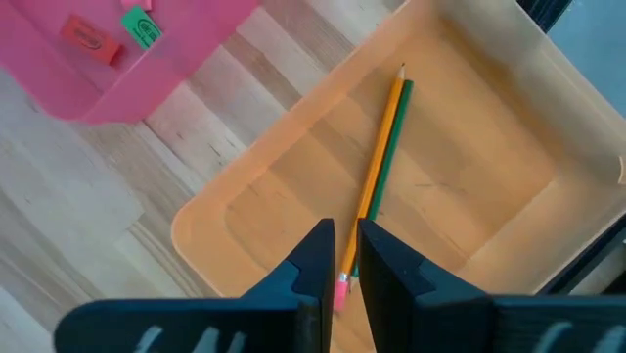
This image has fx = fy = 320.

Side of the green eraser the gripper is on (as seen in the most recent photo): right
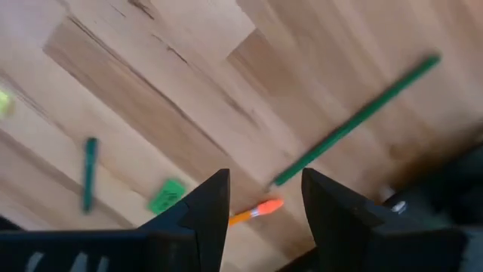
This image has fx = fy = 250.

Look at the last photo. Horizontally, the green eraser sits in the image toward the left.
